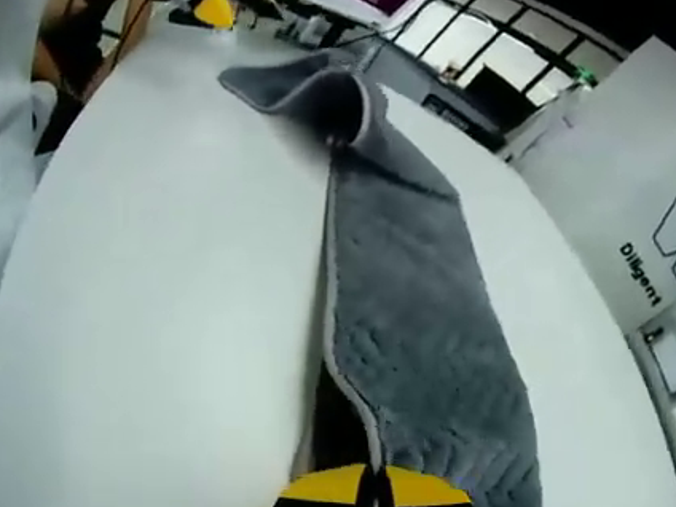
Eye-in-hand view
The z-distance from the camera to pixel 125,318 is 5.2 inches.
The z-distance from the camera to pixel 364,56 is 103.6 inches.
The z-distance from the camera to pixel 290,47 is 24.3 inches.
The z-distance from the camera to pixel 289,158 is 11.4 inches.
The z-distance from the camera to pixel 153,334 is 5.3 inches.
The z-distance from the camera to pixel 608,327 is 24.5 inches.
